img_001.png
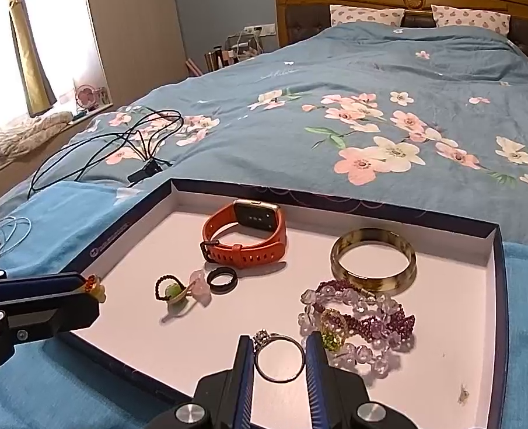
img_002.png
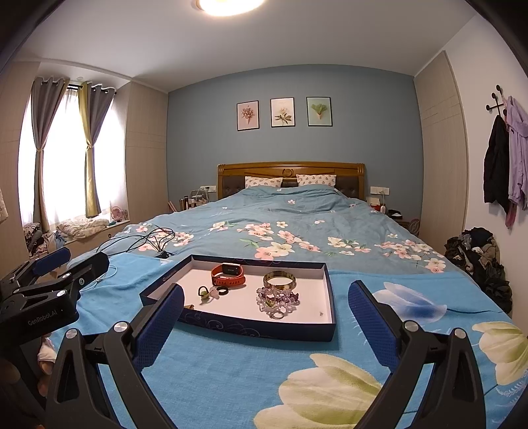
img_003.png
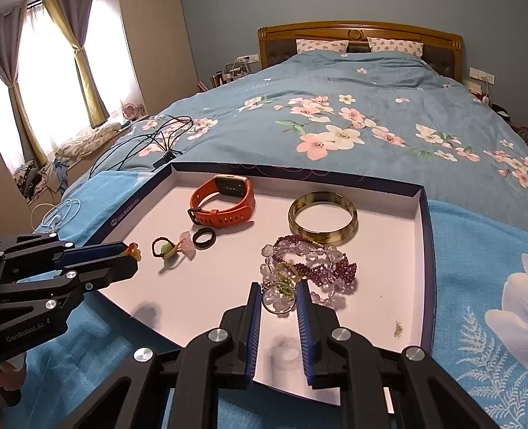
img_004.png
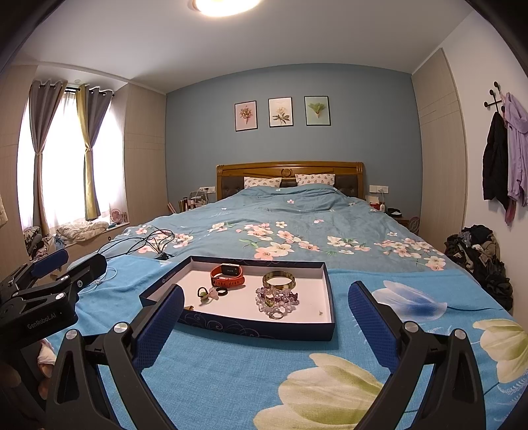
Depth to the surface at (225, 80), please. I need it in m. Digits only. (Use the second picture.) 2.235
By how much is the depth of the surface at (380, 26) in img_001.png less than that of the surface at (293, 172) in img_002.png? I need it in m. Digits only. 0.585
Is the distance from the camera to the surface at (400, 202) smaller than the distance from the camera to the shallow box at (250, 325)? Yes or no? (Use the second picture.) No
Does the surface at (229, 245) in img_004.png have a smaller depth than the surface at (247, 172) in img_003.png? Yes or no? No
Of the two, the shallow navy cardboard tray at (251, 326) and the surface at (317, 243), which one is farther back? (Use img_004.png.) surface at (317, 243)
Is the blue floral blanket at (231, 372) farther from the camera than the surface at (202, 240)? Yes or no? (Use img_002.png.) No
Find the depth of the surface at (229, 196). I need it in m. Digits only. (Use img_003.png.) 0.269
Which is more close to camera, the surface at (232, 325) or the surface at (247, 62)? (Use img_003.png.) surface at (232, 325)
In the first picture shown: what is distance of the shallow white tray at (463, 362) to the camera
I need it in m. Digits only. 0.169
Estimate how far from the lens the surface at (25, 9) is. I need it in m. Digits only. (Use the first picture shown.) 1.745
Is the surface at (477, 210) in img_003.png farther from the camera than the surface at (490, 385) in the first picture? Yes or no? Yes
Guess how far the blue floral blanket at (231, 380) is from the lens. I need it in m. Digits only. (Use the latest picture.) 0.173
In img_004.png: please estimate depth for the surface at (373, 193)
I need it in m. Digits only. 2.169
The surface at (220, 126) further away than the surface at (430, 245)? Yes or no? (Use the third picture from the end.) Yes
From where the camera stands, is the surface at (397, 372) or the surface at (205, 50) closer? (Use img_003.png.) surface at (397, 372)
